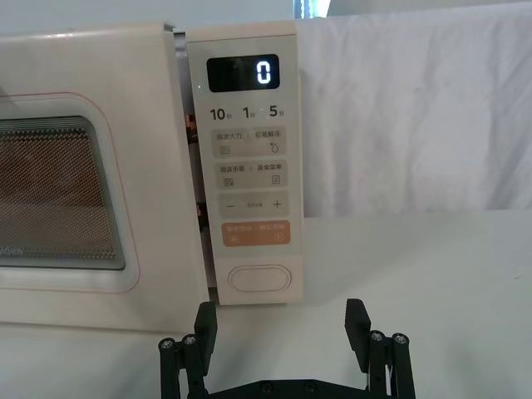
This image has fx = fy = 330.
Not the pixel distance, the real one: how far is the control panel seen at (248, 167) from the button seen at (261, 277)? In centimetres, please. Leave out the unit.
10.4
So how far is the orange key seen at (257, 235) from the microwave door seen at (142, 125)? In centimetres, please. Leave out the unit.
12.9
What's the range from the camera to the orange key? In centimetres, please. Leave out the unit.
28.5
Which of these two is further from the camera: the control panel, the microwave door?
control panel
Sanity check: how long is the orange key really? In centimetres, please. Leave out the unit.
5.8
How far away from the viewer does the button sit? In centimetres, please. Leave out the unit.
30.0
